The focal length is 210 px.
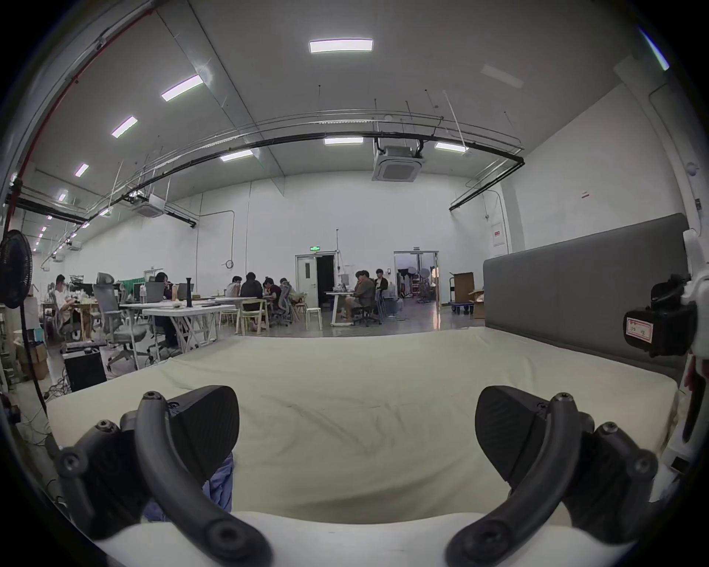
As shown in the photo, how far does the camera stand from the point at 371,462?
305 millimetres

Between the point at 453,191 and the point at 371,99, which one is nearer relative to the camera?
the point at 371,99

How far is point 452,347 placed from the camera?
1.007 m

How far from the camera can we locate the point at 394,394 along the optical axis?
58.5 cm

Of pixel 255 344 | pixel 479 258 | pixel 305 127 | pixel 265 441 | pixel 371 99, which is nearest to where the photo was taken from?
pixel 265 441

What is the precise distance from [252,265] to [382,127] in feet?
20.394

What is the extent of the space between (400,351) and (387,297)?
5246 mm

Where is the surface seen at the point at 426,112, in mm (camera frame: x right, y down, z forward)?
(1850, -4443, 4029)

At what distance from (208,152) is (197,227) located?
360.7cm

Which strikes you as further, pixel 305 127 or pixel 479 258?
pixel 479 258

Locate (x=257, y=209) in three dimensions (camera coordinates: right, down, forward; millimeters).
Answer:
(-3708, -2861, 7156)

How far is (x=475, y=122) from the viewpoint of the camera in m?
4.075

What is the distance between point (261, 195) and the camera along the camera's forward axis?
282.40 inches

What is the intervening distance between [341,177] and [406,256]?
12.747 ft

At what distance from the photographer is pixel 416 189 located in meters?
7.350

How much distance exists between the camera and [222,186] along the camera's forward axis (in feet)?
23.134

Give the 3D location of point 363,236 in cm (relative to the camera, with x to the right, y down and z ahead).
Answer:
(30.3, -166.9, 728.4)

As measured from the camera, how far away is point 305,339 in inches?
54.66

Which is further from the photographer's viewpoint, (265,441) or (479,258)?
(479,258)

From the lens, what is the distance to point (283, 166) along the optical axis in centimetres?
656.6

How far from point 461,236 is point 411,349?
24.989 ft

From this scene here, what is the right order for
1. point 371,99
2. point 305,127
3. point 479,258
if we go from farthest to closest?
point 479,258, point 305,127, point 371,99

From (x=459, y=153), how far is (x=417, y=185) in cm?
209.5
